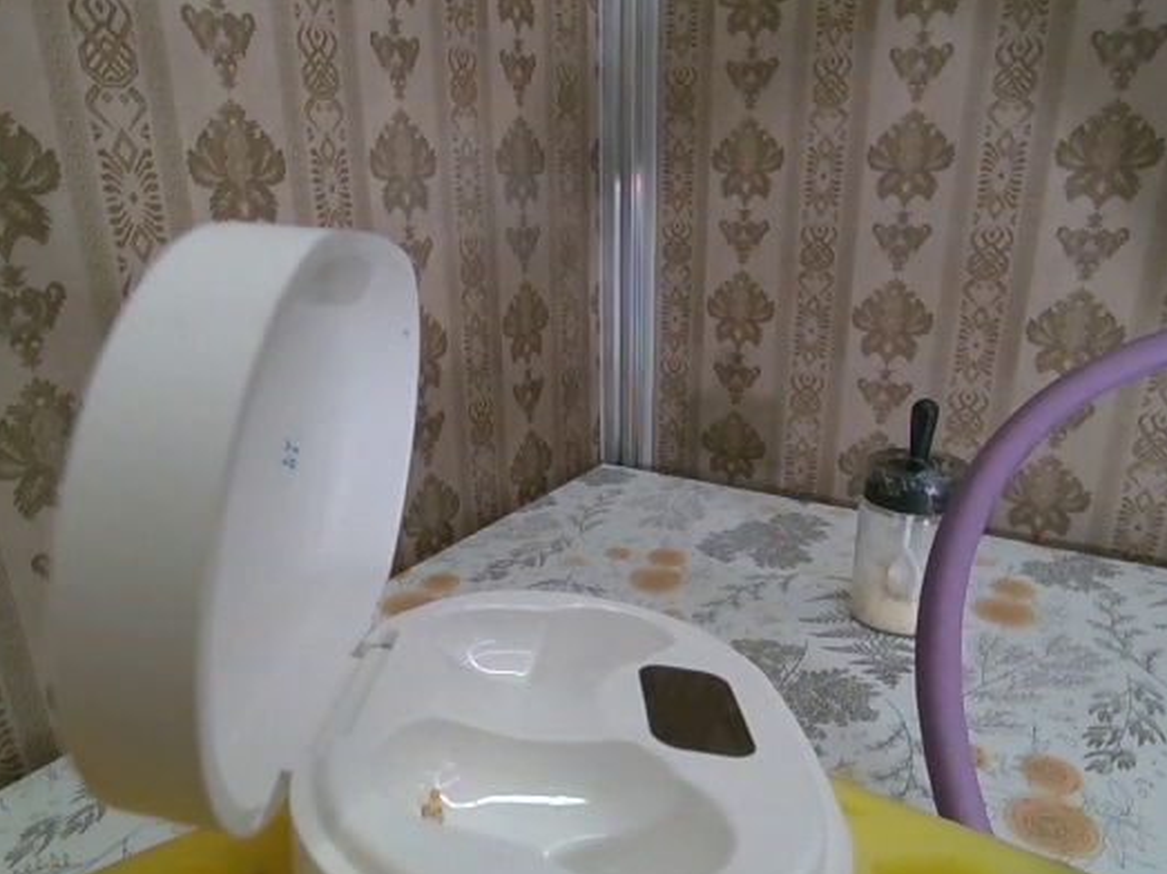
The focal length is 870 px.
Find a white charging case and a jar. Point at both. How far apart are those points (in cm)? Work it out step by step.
White charging case: at (565, 817), depth ≈ 6.1 cm
Jar: at (909, 489), depth ≈ 53.3 cm
Gap across the image ≈ 21.8 cm
Depth gap = 53.3 − 6.1 = 47.2 cm
Distance = √(gap across the image² + depth gap²) = √(21.8² + 47.2²) = 52.0 cm
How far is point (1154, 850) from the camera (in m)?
0.38
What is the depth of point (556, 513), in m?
0.78
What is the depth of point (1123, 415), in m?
0.68
